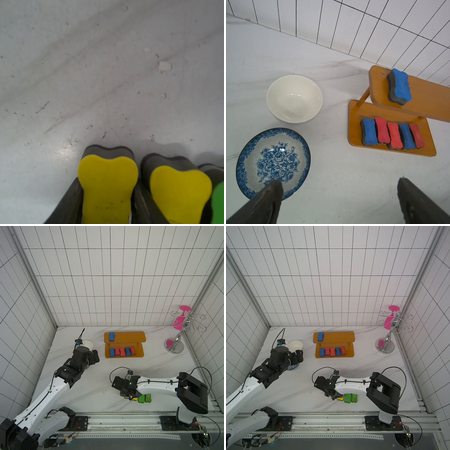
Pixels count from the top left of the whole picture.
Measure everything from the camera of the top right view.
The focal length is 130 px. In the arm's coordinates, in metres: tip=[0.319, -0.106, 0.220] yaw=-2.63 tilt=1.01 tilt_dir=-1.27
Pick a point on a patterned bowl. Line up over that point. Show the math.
Patterned bowl: pixel (273, 160)
Spot straight below the gripper: (306, 185)
Error right in the image ≈ -0.072 m
Error up in the image ≈ 0.043 m
Image right, in the arm's axes = (cos(yaw), sin(yaw)) = (cos(-2.63), sin(-2.63)) = (-0.872, -0.490)
Image up, in the arm's axes = (-sin(yaw), cos(yaw)) = (0.490, -0.872)
Move = error right * image right + error up * image up = -0.072 * (-0.872, -0.490) + 0.043 * (0.490, -0.872) = (0.084, -0.002) m
New position = tip + move = (0.319, -0.106) + (0.084, -0.002) = (0.403, -0.108) m
Distance to move = sqrt(0.084^2 + (-0.002)^2) = 0.084 m
Lined up before moving (within 0.02 m)? 0.084 >= 0.02, so no
